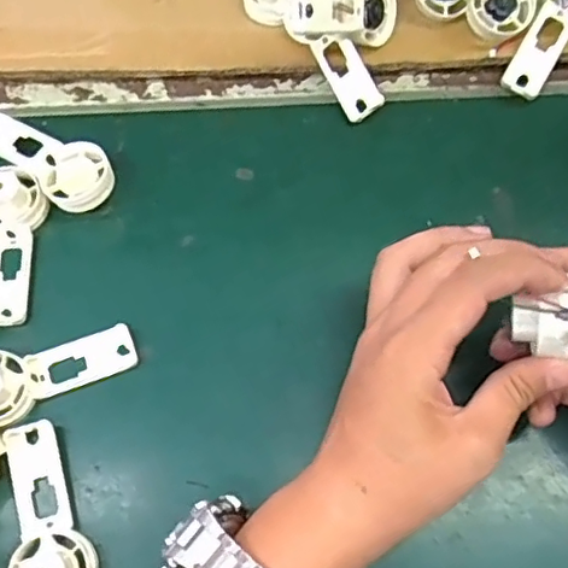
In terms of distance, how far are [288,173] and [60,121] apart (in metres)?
0.149

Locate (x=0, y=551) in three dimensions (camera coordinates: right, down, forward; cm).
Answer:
(-14.1, 13.4, 34.7)

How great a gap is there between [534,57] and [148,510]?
348 mm

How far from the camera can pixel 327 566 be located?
28.7 cm

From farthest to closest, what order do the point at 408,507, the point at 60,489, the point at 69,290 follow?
1. the point at 69,290
2. the point at 60,489
3. the point at 408,507

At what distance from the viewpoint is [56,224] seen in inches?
16.43

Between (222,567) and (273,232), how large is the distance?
0.196 m

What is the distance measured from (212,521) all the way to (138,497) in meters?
0.070

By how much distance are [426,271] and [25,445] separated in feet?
0.733

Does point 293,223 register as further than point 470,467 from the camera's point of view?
Yes

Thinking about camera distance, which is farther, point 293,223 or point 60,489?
point 293,223

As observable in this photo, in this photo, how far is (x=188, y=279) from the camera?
1.318ft

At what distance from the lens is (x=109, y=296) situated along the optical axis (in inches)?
15.81

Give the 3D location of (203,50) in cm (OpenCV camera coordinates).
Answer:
(-5.1, -14.9, 45.4)

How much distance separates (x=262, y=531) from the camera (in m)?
0.303

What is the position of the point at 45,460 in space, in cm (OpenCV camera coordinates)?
(-12.4, 9.2, 36.3)

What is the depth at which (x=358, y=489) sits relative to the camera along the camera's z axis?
292mm

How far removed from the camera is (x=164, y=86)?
1.498ft

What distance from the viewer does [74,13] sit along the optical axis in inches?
18.50

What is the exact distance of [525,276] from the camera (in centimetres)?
28.7

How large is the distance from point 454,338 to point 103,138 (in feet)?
0.871

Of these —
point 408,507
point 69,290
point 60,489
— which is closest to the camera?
point 408,507

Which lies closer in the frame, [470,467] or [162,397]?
[470,467]
